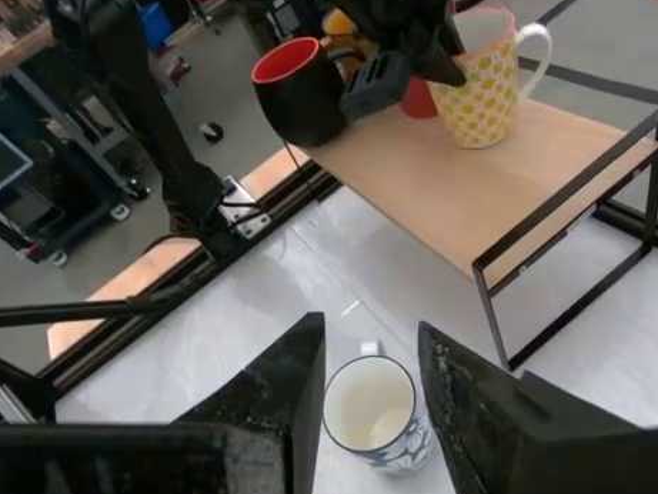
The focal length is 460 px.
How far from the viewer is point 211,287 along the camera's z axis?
72.7cm

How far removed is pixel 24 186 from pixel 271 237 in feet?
7.731

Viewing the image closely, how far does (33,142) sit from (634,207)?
2641mm

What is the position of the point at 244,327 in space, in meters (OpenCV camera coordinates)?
(-0.118, 0.113, 0.646)

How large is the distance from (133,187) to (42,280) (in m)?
0.749

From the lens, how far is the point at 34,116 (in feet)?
7.509

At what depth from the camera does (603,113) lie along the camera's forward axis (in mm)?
1761

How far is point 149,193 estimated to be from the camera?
276.9 centimetres

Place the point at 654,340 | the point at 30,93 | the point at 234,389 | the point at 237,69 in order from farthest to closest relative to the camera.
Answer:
1. the point at 237,69
2. the point at 30,93
3. the point at 654,340
4. the point at 234,389

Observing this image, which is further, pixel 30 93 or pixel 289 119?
pixel 30 93

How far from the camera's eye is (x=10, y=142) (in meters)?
2.267

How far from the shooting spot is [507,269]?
0.372m

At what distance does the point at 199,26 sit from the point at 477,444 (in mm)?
4761

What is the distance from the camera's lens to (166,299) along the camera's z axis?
712mm

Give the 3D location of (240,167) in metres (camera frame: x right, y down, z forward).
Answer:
(-0.481, -0.429, 2.506)

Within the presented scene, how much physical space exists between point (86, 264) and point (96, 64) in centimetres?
240.1

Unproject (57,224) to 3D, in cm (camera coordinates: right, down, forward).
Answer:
(-161.7, -13.1, 270.8)

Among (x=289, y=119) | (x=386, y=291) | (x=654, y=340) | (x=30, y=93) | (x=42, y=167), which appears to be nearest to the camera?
(x=654, y=340)

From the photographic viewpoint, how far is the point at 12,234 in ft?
8.440

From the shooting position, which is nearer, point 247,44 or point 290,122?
point 290,122

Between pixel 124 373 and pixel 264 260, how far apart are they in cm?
26.8

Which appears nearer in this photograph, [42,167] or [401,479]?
[401,479]

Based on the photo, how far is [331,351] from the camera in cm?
56.6
